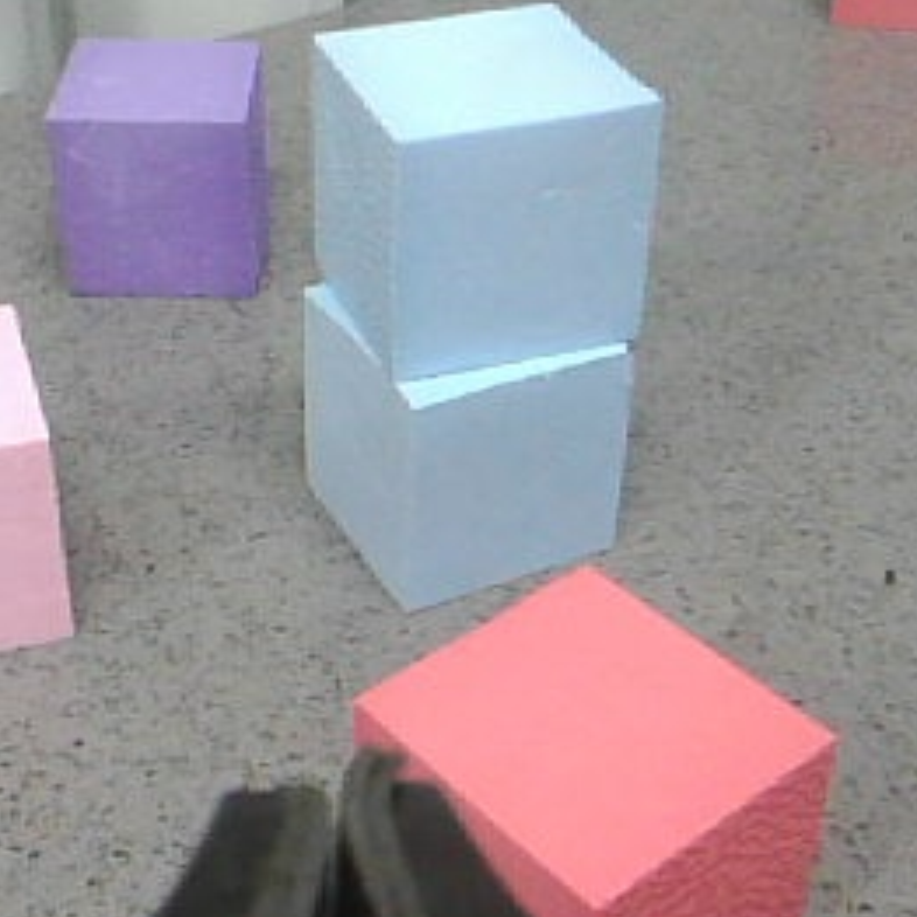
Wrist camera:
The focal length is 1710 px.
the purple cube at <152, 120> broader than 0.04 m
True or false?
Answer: True.
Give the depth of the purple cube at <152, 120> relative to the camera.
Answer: Around 0.503 m.
